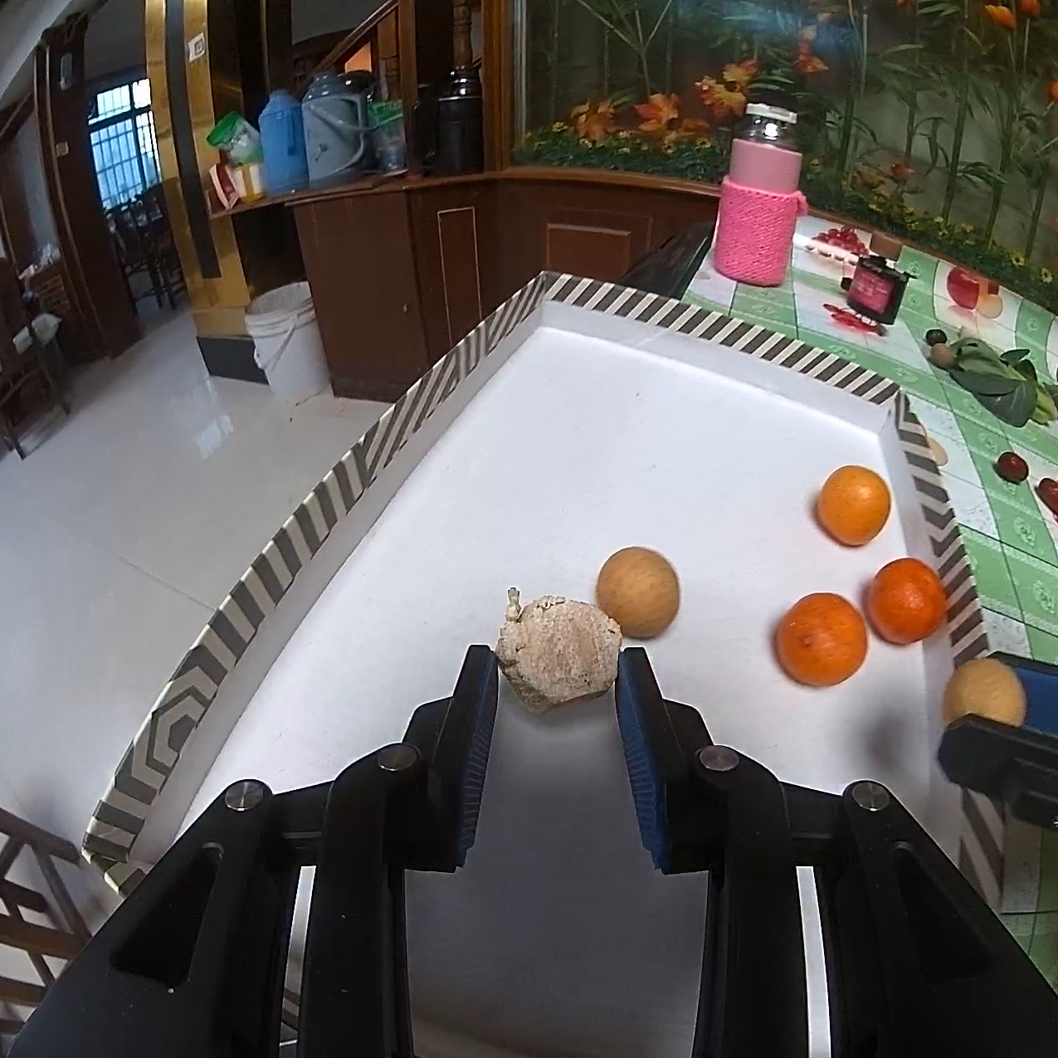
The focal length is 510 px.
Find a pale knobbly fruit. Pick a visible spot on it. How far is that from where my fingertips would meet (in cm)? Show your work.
Where the fingertips would meet: at (553, 676), depth ≈ 13.1 cm
Pale knobbly fruit: at (558, 650), depth ≈ 11.7 cm
Ahead = object depth - fingertip depth = 11.7 - 13.1 = -1.4 cm
Right of the fingertips ≈ 0.1 cm
Down from the fingertips ≈ -1.0 cm
Distance = √(ahead² + right² + down²) = √((-1.4)² + 0.1² + (-1.0)²) = 1.7 cm
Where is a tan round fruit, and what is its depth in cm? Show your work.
Position in the image: (636, 582)
Edges: (610, 557), (669, 624)
Size in the image = √((669 - 610)² + (624 - 557)²) = 89 px
Physical size ≈ 2.7 cm
Distance from the camera = focal length × physical size / size in the image = 510 × 2.7 / 89 = 15.5 cm
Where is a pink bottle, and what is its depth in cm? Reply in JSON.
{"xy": [760, 207], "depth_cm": 36.6}
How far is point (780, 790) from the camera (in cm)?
6.8
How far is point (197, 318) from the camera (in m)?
1.60
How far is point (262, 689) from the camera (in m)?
0.13
